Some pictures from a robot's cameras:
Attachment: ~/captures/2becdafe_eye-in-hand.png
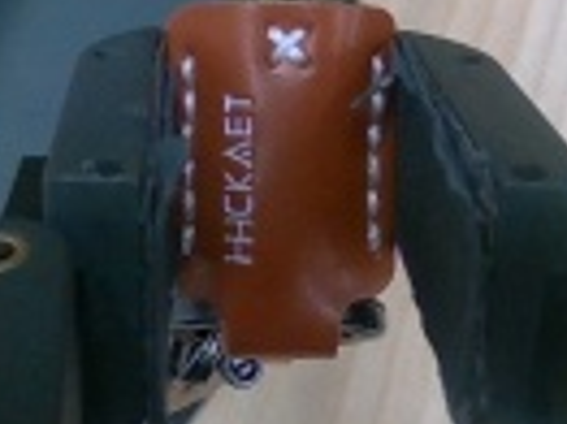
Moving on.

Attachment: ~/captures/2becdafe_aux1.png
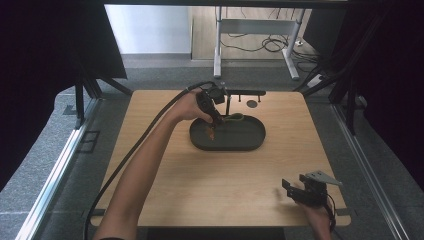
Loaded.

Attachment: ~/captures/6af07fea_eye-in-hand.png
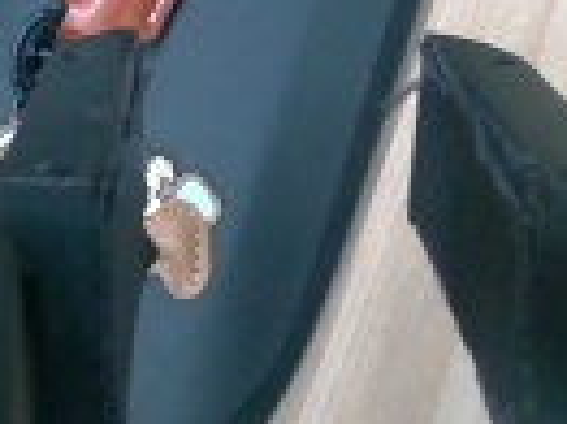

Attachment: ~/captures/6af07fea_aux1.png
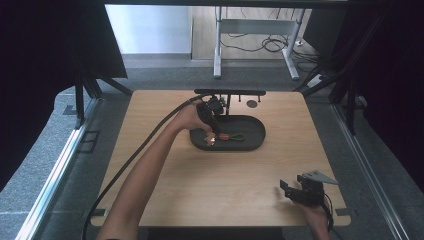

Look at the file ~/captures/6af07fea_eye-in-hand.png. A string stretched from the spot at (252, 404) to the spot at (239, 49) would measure eight centimetres.
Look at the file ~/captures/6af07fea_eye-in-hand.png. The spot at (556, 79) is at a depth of twenty-two centimetres.
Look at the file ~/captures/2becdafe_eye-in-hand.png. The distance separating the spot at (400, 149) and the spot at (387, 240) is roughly one centimetre.
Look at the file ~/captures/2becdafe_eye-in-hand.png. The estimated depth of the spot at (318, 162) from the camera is ten centimetres.
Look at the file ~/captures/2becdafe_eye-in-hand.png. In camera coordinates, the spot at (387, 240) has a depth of ten centimetres.
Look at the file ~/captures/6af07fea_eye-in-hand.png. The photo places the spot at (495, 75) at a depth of ten centimetres.
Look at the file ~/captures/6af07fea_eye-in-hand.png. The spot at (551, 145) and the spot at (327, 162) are thirteen centimetres apart.
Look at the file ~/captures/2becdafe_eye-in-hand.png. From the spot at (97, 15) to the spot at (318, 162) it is eighteen centimetres.
